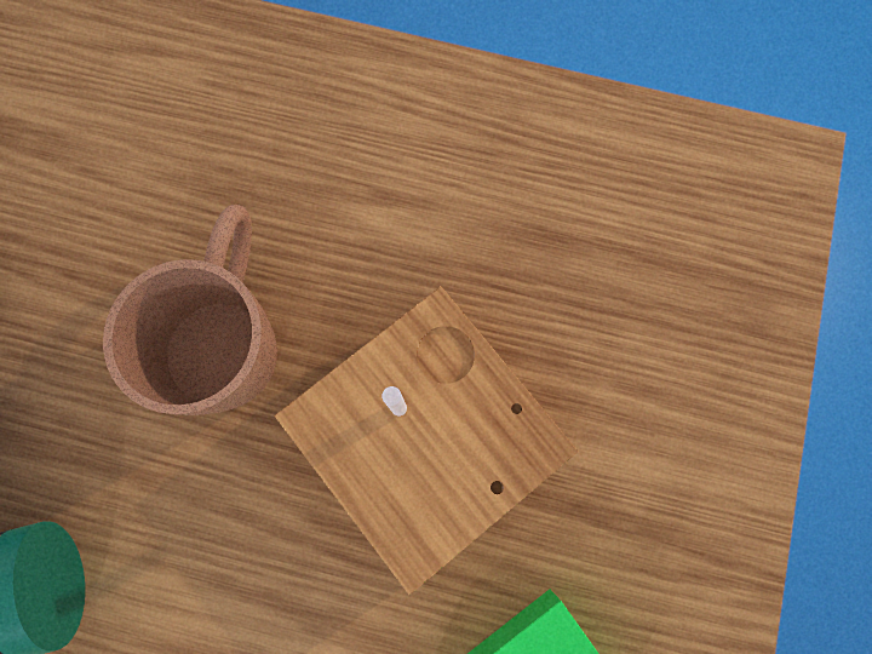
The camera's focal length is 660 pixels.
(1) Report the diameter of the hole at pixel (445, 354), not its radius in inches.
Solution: 1.2 in.
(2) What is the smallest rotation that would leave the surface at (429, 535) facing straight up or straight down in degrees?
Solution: 0 deg.
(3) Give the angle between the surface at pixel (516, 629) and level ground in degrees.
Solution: 89 deg.
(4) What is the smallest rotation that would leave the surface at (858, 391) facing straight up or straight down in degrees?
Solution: 0 deg.
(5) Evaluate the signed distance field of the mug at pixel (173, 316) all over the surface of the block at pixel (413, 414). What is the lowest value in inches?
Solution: 0.7 in.
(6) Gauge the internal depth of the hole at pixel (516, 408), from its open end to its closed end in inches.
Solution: 0.2 in.
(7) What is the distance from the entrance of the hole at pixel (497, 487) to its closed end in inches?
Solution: 0.3 in.
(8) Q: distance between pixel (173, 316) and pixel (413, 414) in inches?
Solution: 5.8 in.
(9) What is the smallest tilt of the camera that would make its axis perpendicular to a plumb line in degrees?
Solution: 79 deg.
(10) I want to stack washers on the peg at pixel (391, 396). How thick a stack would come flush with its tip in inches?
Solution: 2.6 in.
